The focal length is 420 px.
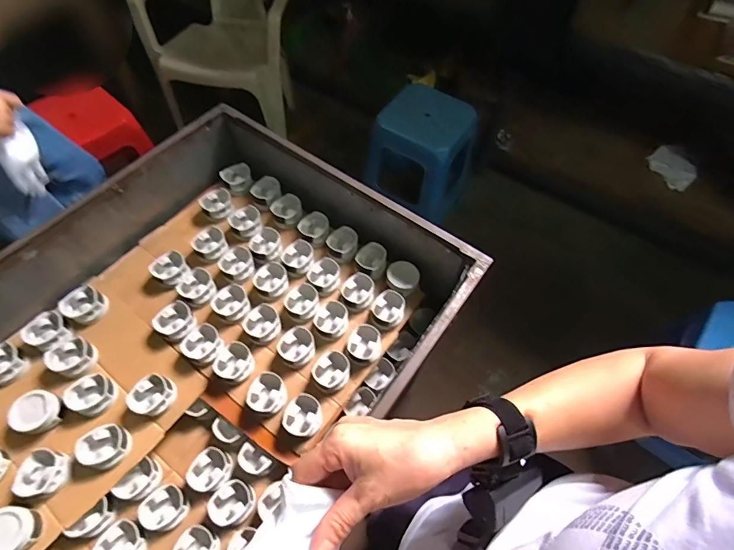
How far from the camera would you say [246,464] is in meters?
0.818

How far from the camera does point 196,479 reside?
0.799 metres

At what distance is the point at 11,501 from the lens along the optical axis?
0.711 metres

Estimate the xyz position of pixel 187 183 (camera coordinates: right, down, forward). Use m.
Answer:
(-0.446, -0.227, 1.037)

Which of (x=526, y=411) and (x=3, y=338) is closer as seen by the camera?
(x=526, y=411)

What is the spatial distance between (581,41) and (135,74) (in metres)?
1.597

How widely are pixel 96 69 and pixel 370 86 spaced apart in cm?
108.7

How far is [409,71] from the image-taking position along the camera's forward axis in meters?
1.755

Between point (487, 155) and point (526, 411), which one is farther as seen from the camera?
point (487, 155)

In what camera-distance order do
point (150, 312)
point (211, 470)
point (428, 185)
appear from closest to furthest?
point (211, 470)
point (150, 312)
point (428, 185)

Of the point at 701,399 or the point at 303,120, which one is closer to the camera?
the point at 701,399

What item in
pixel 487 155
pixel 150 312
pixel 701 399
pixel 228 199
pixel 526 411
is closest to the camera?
pixel 701 399

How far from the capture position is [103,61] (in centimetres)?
146.9

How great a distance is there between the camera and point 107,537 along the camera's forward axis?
74.1cm

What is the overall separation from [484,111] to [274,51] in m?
0.834

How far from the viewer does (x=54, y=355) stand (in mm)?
844

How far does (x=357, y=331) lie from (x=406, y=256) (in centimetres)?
21.5

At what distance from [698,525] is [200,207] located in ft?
3.533

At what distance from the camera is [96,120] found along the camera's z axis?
1.314 m

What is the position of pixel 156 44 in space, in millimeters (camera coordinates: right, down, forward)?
(-749, -821, 1486)

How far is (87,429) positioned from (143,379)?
12.4 cm

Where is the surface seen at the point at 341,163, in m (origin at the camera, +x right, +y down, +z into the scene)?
(-0.118, -0.509, 1.916)

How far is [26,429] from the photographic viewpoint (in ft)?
2.550
